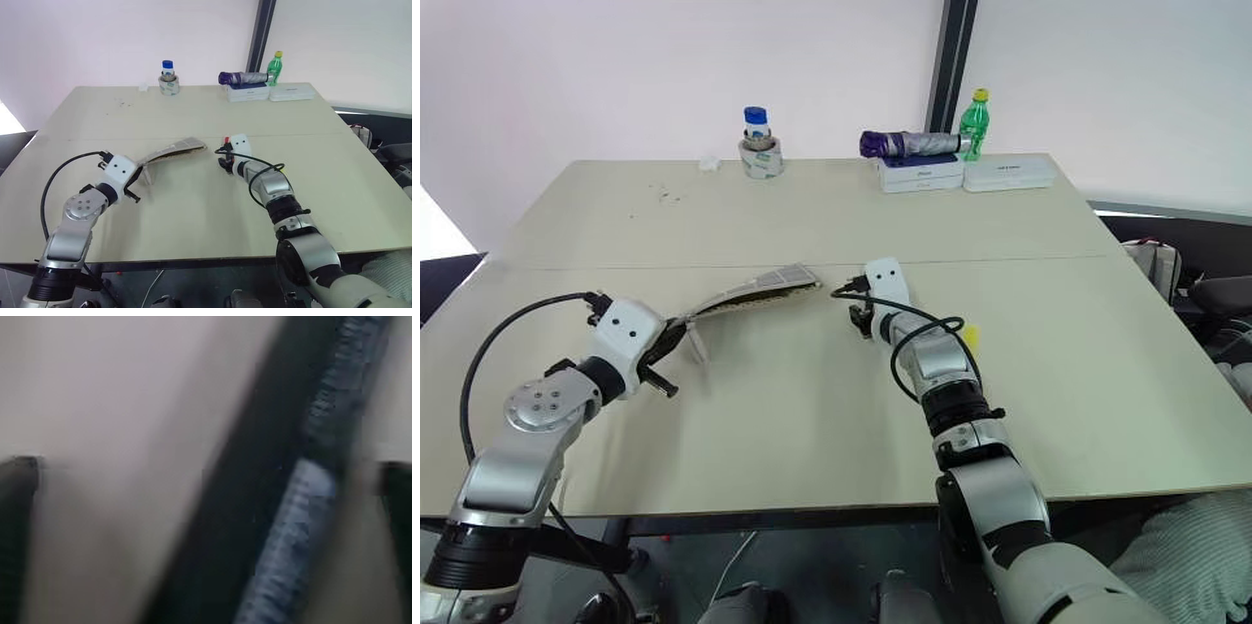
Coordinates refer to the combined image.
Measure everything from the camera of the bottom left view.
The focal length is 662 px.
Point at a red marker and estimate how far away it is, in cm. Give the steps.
Location: (307, 445)
Opposite edges: (241, 411), (351, 460)
Size in the image = sqrt((351 - 241)**2 + (460 - 411)**2) = 120 px
Actual size ~ 1.7 cm
Distance = focal length * actual size / size in the image = 662 * 1.7 / 120 = 9.4 cm
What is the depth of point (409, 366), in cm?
11.2
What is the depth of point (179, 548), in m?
0.09
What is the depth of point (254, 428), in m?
0.09
